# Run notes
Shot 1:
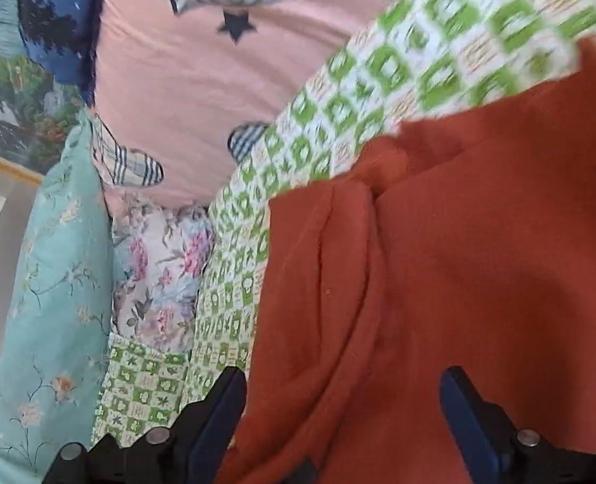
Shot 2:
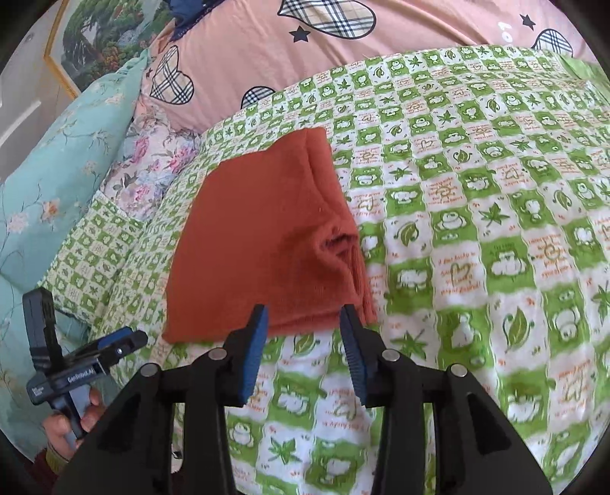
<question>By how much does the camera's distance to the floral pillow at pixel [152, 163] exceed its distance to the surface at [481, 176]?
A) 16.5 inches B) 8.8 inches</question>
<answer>A) 16.5 inches</answer>
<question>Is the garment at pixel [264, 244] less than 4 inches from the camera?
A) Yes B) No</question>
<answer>B) No</answer>
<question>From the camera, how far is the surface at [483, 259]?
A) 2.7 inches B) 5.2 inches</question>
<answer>B) 5.2 inches</answer>
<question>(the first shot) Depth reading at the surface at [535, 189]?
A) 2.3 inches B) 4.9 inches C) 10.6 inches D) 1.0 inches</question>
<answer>B) 4.9 inches</answer>
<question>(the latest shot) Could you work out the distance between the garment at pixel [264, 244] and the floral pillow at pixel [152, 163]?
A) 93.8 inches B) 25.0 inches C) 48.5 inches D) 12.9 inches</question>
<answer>B) 25.0 inches</answer>
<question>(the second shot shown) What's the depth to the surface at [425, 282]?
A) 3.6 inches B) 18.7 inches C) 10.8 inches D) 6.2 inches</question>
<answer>D) 6.2 inches</answer>
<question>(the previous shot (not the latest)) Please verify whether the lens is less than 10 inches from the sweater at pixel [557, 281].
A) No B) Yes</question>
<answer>B) Yes</answer>
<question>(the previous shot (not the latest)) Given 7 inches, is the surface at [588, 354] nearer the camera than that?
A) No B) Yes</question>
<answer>B) Yes</answer>
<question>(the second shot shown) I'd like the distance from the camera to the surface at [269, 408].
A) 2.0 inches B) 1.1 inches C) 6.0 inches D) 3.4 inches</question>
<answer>C) 6.0 inches</answer>
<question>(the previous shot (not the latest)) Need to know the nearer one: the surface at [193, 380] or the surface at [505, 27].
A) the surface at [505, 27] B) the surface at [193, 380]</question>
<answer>A) the surface at [505, 27]</answer>
